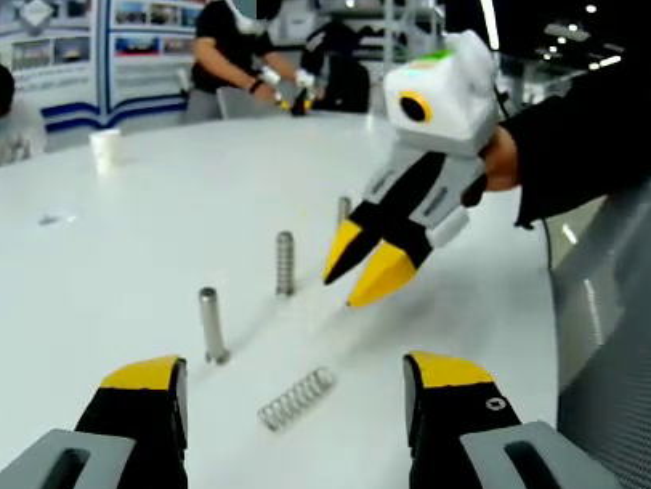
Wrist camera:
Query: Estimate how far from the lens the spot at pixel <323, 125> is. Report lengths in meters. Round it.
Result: roughly 1.25 meters
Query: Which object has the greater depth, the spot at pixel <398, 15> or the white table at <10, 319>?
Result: the spot at pixel <398, 15>
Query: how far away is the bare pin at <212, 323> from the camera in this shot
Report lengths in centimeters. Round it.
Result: roughly 20 centimeters
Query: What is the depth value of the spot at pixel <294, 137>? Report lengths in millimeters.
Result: roughly 1006 millimeters
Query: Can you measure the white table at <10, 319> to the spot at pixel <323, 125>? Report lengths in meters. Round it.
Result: roughly 1.21 meters
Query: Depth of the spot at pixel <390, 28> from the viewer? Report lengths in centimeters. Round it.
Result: roughly 194 centimeters
